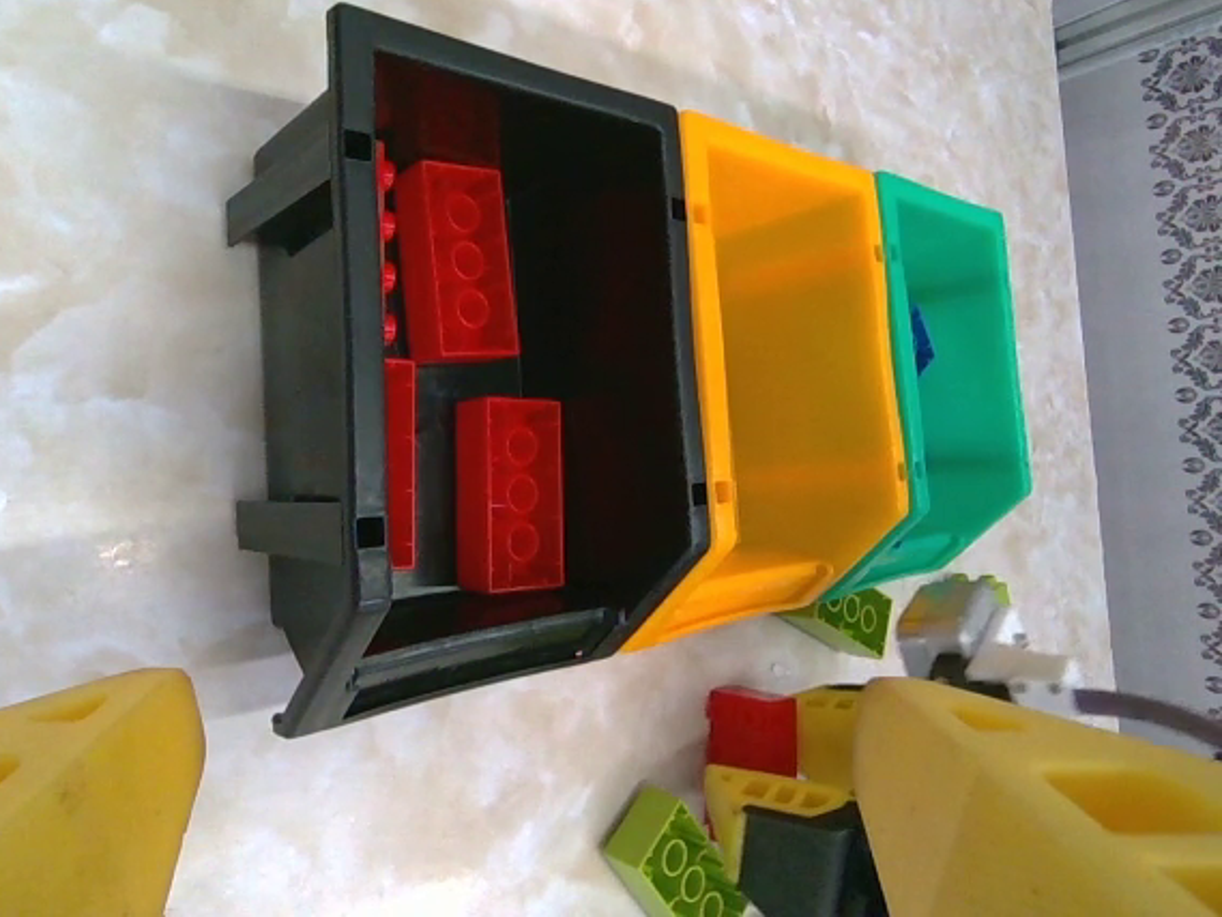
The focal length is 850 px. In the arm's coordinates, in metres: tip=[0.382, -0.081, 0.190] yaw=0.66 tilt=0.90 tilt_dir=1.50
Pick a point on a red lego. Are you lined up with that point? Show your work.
Red lego: pixel (754, 726)
Spot straight below the gripper: (113, 617)
Error right in the image ≈ 0.249 m
Error up in the image ≈ -0.055 m
Image right, in the arm's axes = (cos(yaw), sin(yaw)) = (cos(0.66), sin(0.66)) = (0.790, 0.613)
Image up, in the arm's axes = (-sin(yaw), cos(yaw)) = (-0.613, 0.790)
Move = error right × image right + error up × image up = 0.249 × (0.790, 0.613) + (-0.055) × (-0.613, 0.790) = (0.230, 0.109) m
New position = tip + move = (0.382, -0.081) + (0.230, 0.109) = (0.612, 0.028) m
Length of the move = √(0.230² + 0.109²) = 0.255 m
Lined up (within 0.02 m)? 0.255 ≥ 0.02, so no
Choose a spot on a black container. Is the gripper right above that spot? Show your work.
Black container: pixel (310, 314)
Spot straight below the gripper: (113, 617)
Error right in the image ≈ 0.031 m
Error up in the image ≈ 0.079 m
Image right, in the arm's axes = (cos(yaw), sin(yaw)) = (cos(0.66), sin(0.66)) = (0.790, 0.613)
Image up, in the arm's axes = (-sin(yaw), cos(yaw)) = (-0.613, 0.790)
Move = error right × image right + error up × image up = 0.031 × (0.790, 0.613) + 0.079 × (-0.613, 0.790) = (-0.024, 0.081) m
New position = tip + move = (0.382, -0.081) + (-0.024, 0.081) = (0.358, 0.000) m
Length of the move = √((-0.024)² + 0.081²) = 0.084 m
Lined up (within 0.02 m)? 0.084 ≥ 0.02, so no
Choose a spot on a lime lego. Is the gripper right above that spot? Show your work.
Lime lego: pixel (660, 857)
Spot straight below the gripper: (113, 617)
Error right in the image ≈ 0.192 m
Error up in the image ≈ -0.096 m
Image right, in the arm's axes = (cos(yaw), sin(yaw)) = (cos(0.66), sin(0.66)) = (0.790, 0.613)
Image up, in the arm's axes = (-sin(yaw), cos(yaw)) = (-0.613, 0.790)
Move = error right × image right + error up × image up = 0.192 × (0.790, 0.613) + (-0.096) × (-0.613, 0.790) = (0.211, 0.042) m
New position = tip + move = (0.382, -0.081) + (0.211, 0.042) = (0.593, -0.039) m
Length of the move = √(0.211² + 0.042²) = 0.215 m
Lined up (within 0.02 m)? 0.215 ≥ 0.02, so no
